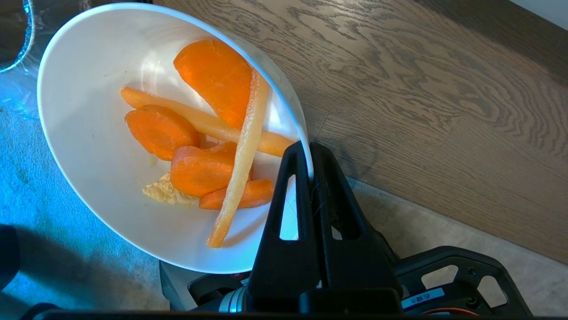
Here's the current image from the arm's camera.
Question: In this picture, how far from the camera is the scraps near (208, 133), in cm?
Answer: Approximately 14 centimetres.

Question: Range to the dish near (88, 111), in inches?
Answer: 5 inches from the camera.

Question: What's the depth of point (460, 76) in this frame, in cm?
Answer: 64 centimetres.

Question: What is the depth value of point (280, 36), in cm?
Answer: Estimated at 62 centimetres.

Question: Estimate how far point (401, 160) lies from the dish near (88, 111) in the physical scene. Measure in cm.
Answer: They're about 73 centimetres apart.

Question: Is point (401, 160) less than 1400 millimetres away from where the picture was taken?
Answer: yes

